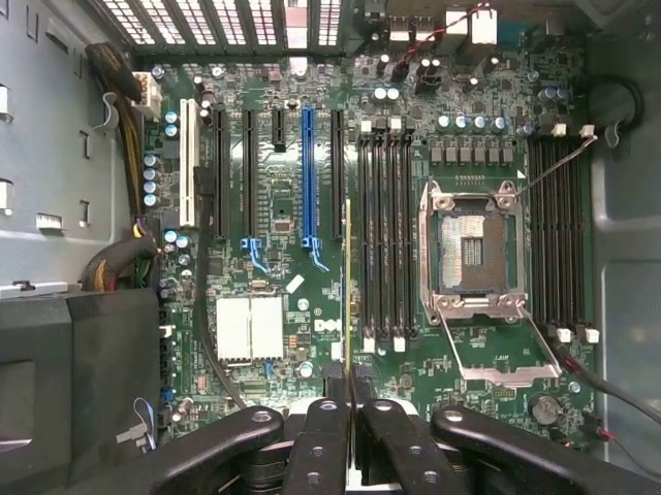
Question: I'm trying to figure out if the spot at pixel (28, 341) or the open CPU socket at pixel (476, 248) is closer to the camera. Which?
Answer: the spot at pixel (28, 341)

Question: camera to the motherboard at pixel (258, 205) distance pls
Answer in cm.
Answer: 28.6 centimetres

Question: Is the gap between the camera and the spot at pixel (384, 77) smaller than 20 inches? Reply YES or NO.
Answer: YES

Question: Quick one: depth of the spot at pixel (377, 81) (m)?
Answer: 0.293 metres

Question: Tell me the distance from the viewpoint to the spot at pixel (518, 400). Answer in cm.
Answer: 29.2 centimetres

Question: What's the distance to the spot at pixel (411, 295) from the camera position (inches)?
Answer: 11.3 inches

